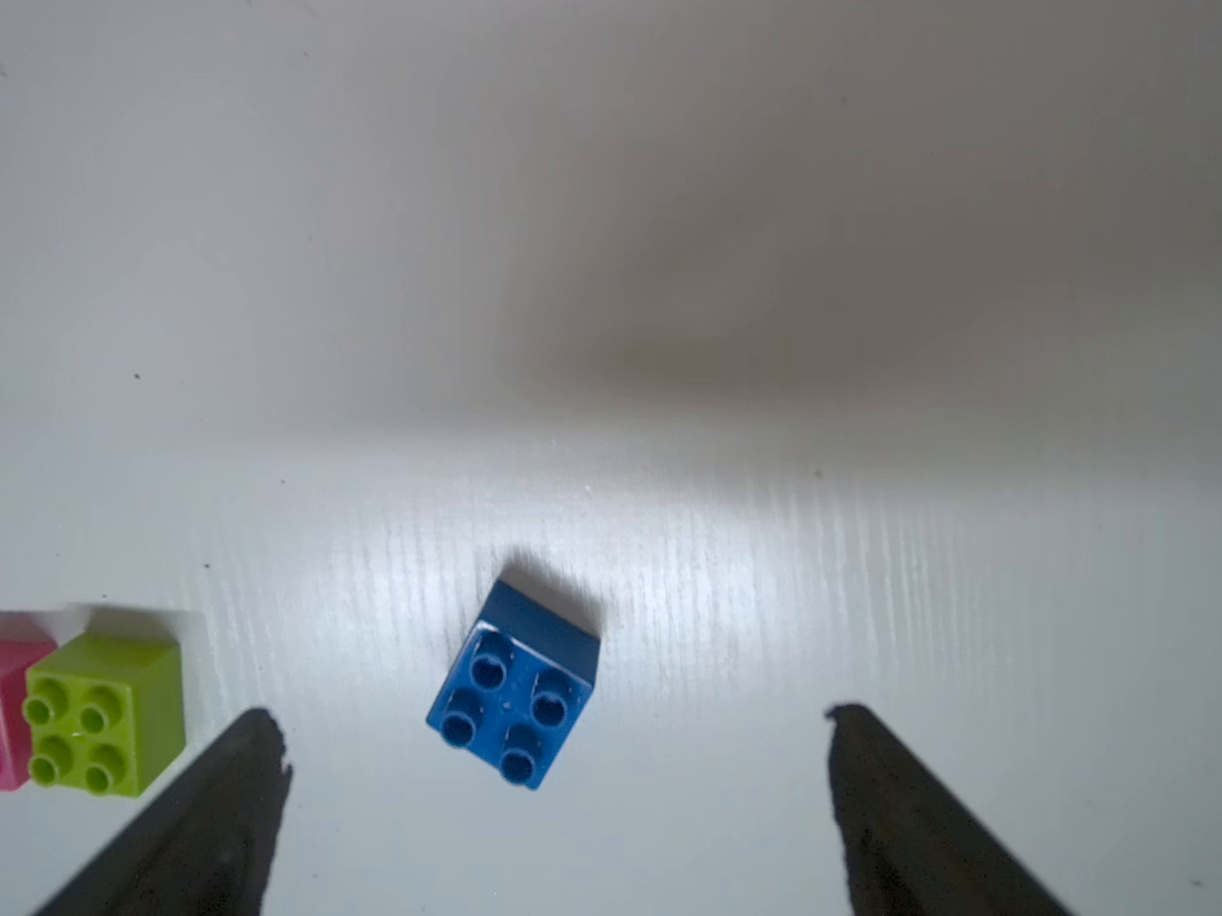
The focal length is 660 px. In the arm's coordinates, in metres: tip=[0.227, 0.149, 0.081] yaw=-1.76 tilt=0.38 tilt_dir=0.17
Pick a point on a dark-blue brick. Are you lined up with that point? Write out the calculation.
Dark-blue brick: at (512, 682)
Where the gripper would land: (586, 554)
Gap right in the picture ≈ -0.016 m
Gap up in the picture ≈ -0.023 m
Picture right, in the arm's axes = (cos(yaw), sin(yaw)) = (cos(-1.76), sin(-1.76)) = (-0.188, -0.982)
Picture up, in the arm's axes = (-sin(yaw), cos(yaw)) = (0.982, -0.188)
Move = gap right * picture right + gap up * picture up = -0.016 * (-0.188, -0.982) + (-0.023) * (0.982, -0.188) = (-0.020, 0.020) m
New position = tip + move = (0.227, 0.149) + (-0.020, 0.020) = (0.207, 0.169) m
Distance to move = sqrt((-0.020)^2 + 0.020^2) = 0.028 m
Lined up (within 0.02 m)? 0.028 >= 0.02, so no
